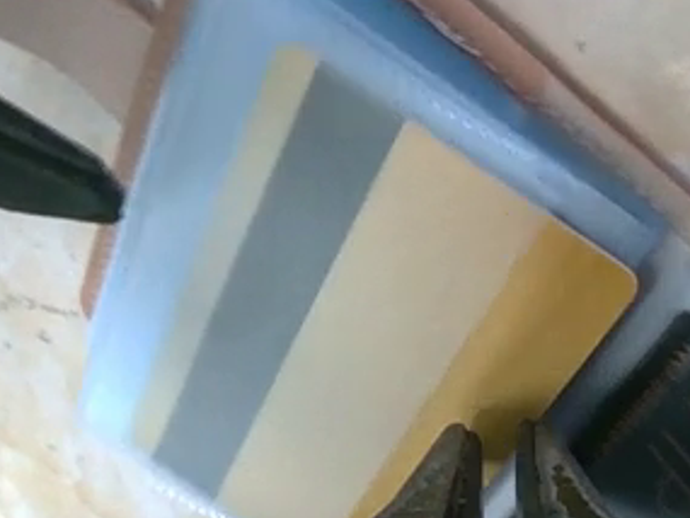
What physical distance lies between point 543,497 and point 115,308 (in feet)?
0.291

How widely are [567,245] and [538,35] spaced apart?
0.027m

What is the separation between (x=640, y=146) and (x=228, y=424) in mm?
84

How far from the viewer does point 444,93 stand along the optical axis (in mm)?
129

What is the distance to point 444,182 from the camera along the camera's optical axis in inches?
5.21

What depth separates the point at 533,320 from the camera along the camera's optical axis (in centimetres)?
13.4

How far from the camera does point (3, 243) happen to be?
23.5 cm

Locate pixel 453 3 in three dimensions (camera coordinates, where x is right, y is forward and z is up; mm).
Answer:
(15, 138, 33)

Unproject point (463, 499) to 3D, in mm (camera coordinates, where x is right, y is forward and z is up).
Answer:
(14, 118, -27)

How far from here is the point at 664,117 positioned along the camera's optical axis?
123mm

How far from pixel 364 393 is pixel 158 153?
0.148ft

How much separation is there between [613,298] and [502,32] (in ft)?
0.122

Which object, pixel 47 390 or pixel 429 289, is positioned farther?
pixel 47 390

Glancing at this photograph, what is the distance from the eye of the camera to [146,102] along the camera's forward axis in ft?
0.595

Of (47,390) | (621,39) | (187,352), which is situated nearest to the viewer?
(621,39)

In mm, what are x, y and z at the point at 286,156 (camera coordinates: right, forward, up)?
(-7, 144, 14)

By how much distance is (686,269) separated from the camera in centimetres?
12.6

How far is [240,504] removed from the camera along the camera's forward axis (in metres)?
0.184

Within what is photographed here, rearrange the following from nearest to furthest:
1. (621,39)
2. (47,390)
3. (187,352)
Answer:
(621,39) < (187,352) < (47,390)

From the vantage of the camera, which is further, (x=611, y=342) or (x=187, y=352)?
(x=187, y=352)

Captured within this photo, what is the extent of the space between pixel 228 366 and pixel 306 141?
0.044 metres

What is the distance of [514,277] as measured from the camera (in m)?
0.132
